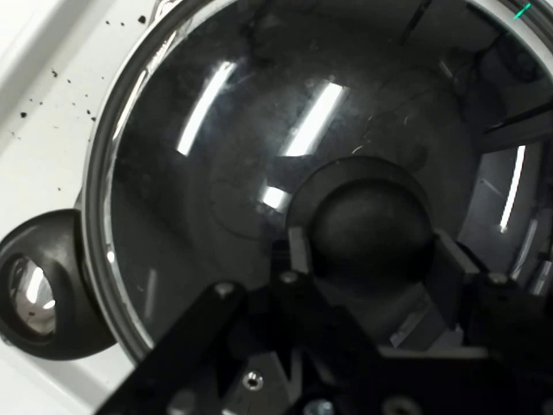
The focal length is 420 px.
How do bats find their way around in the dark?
Many bats use echolocation, making sounds and listening for the echoes.

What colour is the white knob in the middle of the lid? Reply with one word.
Black

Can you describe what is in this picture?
A robot gripper is positioned over the dark knob of a glass lid on a round pot or pan, which sits on a white surface with dark specks.

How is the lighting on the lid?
Bright reflections on dark glass

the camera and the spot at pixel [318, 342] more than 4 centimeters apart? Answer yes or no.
yes

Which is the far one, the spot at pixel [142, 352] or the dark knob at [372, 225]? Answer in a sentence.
The more distant is the spot at pixel [142, 352].

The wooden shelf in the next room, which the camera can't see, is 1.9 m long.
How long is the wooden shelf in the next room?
1.9 m

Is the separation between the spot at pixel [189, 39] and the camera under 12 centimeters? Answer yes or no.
no

